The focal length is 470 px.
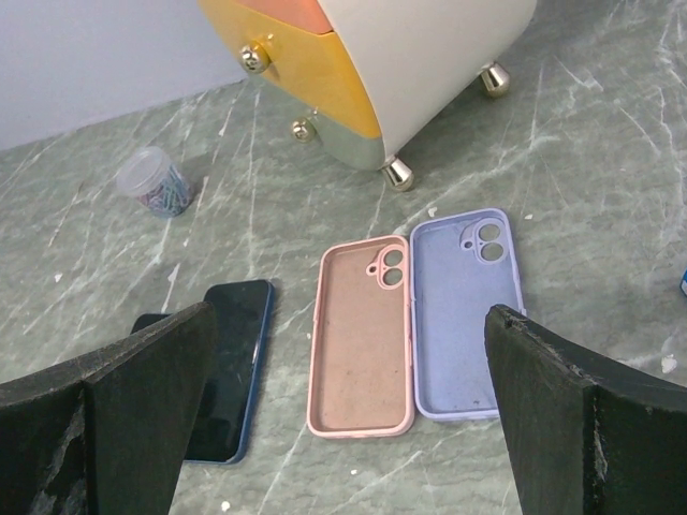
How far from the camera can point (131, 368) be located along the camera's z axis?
10.0cm

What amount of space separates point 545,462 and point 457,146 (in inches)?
13.56

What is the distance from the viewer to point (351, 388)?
32.9 centimetres

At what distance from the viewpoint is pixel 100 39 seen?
59.4 centimetres

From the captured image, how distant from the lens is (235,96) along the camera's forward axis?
0.593 metres

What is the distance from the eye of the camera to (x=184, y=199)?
0.510m

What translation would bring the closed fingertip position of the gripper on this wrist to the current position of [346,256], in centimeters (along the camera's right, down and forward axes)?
(0.0, -1.9, 24.2)

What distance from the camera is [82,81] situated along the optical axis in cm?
65.8

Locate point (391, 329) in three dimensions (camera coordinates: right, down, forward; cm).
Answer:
(3.5, 5.3, 33.9)

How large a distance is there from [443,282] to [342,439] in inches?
5.14

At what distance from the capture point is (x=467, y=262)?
34.1 centimetres

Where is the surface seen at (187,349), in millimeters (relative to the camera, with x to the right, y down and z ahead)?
(-42, 25, 129)

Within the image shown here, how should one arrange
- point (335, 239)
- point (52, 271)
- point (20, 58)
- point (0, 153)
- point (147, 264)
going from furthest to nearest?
point (0, 153) > point (20, 58) > point (52, 271) > point (147, 264) > point (335, 239)

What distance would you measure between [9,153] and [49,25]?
294 mm

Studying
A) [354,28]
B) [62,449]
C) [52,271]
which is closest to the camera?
[62,449]

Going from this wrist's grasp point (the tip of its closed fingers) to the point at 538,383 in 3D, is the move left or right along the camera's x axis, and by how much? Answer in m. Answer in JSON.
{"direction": "right", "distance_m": 0.041}

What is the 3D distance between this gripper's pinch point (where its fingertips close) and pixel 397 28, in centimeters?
19.2

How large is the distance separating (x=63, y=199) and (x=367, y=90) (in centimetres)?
52.9

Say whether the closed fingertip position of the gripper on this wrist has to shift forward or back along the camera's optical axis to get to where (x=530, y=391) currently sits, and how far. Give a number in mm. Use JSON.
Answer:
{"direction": "back", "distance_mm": 44}

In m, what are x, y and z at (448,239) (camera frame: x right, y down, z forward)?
(0.081, -0.014, 0.358)

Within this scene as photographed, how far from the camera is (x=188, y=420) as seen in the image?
0.424 ft

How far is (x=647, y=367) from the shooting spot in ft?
0.860

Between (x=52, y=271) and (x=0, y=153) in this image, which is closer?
(x=52, y=271)

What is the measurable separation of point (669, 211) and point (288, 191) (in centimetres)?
32.1

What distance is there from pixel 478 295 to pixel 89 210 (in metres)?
0.498

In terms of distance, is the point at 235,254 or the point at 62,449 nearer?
the point at 62,449

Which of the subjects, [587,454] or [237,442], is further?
[237,442]
